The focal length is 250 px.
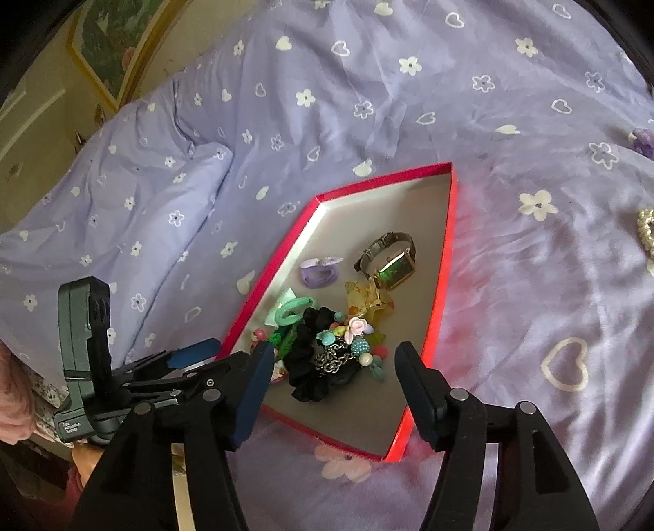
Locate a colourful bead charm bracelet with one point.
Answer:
(352, 339)

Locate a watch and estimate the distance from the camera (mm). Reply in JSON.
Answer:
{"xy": [388, 264], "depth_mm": 202}

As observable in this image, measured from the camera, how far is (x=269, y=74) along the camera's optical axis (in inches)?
16.78

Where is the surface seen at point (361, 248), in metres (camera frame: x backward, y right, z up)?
(-0.272, 0.032, 0.035)

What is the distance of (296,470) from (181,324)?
1.159ft

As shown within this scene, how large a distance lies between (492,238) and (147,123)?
41.75 inches

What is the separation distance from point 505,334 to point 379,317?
0.320 ft

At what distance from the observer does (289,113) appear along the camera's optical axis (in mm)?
479

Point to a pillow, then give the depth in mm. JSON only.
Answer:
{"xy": [123, 204], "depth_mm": 571}

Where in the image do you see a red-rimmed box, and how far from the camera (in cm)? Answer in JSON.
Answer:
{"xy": [444, 286], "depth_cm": 16.6}

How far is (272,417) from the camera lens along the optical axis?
178 mm

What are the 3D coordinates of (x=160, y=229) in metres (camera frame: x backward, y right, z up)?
(-0.546, -0.456, 0.136)

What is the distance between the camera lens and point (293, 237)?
13.18 inches

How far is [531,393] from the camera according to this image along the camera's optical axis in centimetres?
10.1

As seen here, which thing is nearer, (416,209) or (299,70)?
(416,209)

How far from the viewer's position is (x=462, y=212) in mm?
219

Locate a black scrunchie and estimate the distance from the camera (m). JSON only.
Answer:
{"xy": [311, 368], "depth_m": 0.185}

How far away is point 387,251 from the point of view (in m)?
0.246

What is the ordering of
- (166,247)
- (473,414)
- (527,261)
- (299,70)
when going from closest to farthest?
1. (473,414)
2. (527,261)
3. (299,70)
4. (166,247)

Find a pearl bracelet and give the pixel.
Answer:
(648, 229)

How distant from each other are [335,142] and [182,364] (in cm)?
45.2

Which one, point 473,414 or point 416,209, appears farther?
point 416,209

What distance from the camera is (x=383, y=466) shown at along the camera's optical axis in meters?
0.118
